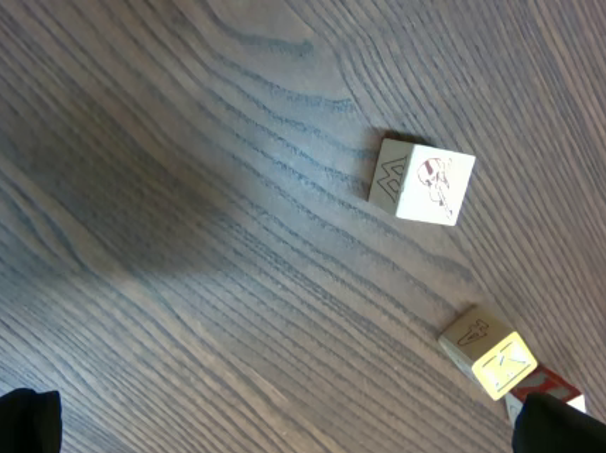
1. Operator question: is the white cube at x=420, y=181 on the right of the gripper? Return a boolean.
True
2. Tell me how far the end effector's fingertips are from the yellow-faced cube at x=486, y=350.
About 17 cm
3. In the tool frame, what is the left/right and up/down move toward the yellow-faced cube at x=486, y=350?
Right by 11 cm, down by 7 cm
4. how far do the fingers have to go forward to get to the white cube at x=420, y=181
About 11 cm
